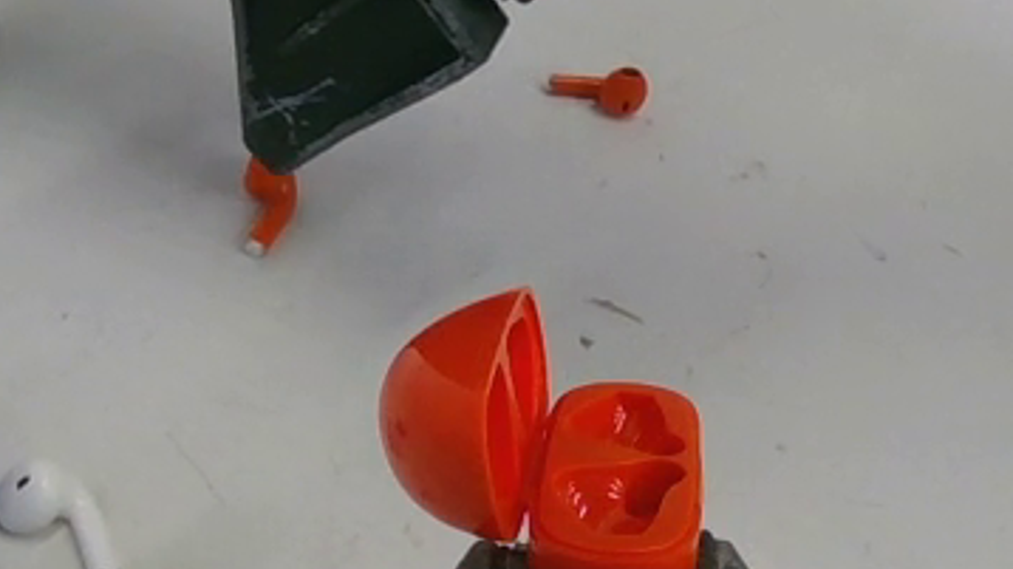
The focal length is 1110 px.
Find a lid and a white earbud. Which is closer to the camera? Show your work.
Lid: pixel (465, 394), depth ≈ 12.8 cm
White earbud: pixel (38, 496), depth ≈ 22.9 cm
Comparison: 12.8 < 22.9
Closer to the camera: lid
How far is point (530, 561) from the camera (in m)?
0.13
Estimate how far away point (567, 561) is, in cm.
12.4
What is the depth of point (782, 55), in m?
0.41
